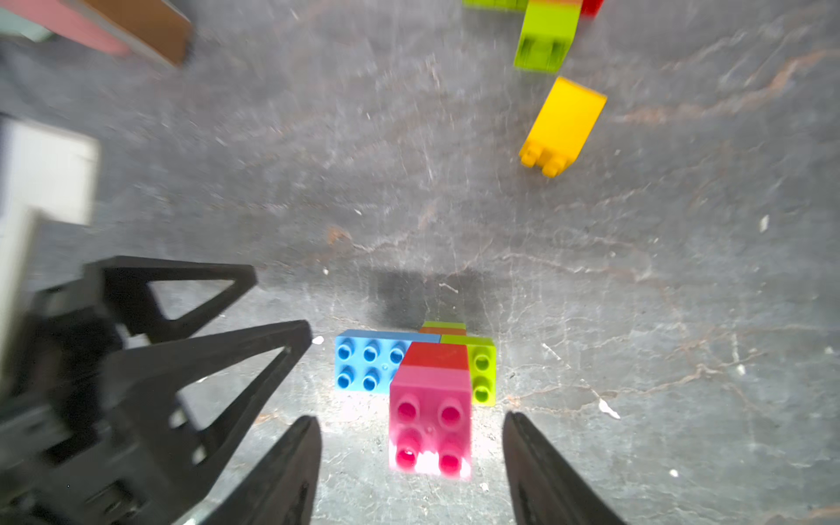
<question>In this picture, how far from the camera is the long blue brick at (369, 352) (millimeters)? A rough figure will do. Number only.</question>
<answer>175</answer>
<question>how much left or right till im lined up with the pink lego brick at (430, 421)
[millimeters] A rough figure will do. Number only. Count right as positive.</question>
<answer>+6</answer>
<question>Compute the lateral displacement of the long blue brick at (369, 352) from the center of the fingertips. [millimeters] A rough figure will do. Number only. Count right as positive.</question>
<answer>-27</answer>
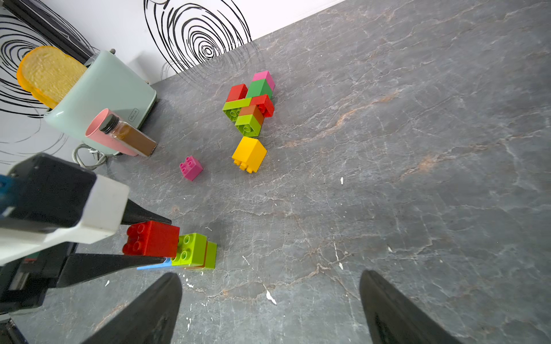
<question>In this picture, how far from the camera is the small pink studded plastic brick at (190, 167) (millimeters)? A rough figure will do. Number only.</question>
<answer>357</answer>
<question>how much left or right till im lined up with the lime-green plastic brick at (192, 242)
[millimeters] A rough figure will do. Number only. Positive means right.</question>
<answer>-92</answer>
<question>Compute the lateral displacement of the small pink studded plastic brick at (190, 167) from the center of the fingertips. [millimeters] A rough figure will do. Number only. Count right as positive.</question>
<answer>-150</answer>
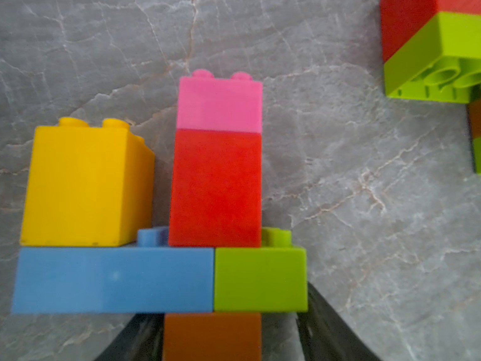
<question>In this picture, how far from the camera is the pink brick at (218, 104) (millimeters)? A rough figure will do. Number only.</question>
<answer>79</answer>
<question>how much left or right till im lined up with the pink brick at (218, 104)
[millimeters] A rough figure will do. Number only. Use signs: + is right.</question>
<answer>-6</answer>
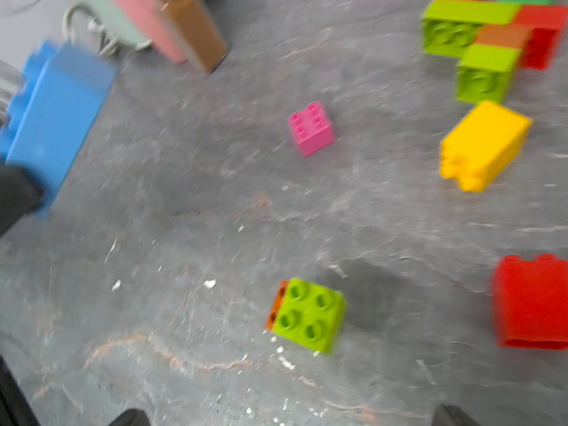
<question>In this picture, how far from the camera is the pink brick at (310, 124) (millimeters)? A rough figure will do. Number only.</question>
<answer>276</answer>
<question>how much left or right till im lined up with the pink brick at (310, 124)
[millimeters] A rough figure will do. Number only. Use signs: + is right.</question>
<answer>+15</answer>
